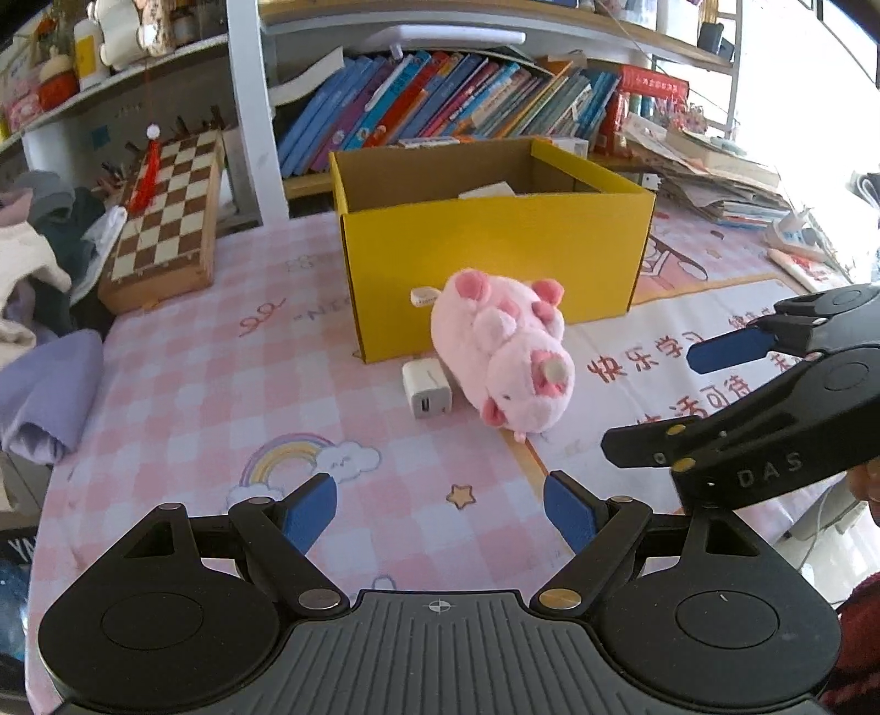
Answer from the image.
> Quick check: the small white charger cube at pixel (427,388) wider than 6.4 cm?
Nope
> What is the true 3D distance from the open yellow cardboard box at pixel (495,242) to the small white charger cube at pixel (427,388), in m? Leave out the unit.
0.108
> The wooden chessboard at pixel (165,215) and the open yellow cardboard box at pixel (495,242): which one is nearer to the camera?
open yellow cardboard box
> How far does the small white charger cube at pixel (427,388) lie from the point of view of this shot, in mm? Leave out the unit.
250
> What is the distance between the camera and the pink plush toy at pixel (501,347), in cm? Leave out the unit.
23.0
